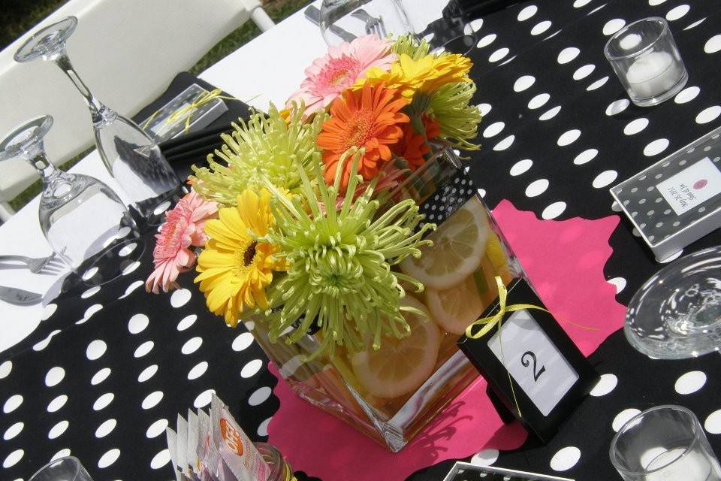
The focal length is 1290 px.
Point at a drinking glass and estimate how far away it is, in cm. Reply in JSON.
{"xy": [110, 128], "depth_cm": 111.8}
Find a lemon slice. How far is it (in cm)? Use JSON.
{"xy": [399, 358], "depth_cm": 77.0}
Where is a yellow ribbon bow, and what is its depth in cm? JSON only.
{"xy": [497, 322], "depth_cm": 73.9}
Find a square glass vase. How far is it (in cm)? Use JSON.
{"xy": [429, 346], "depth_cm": 77.5}
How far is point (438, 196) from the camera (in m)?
0.760
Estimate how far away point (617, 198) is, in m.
0.855
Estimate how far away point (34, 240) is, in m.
1.208
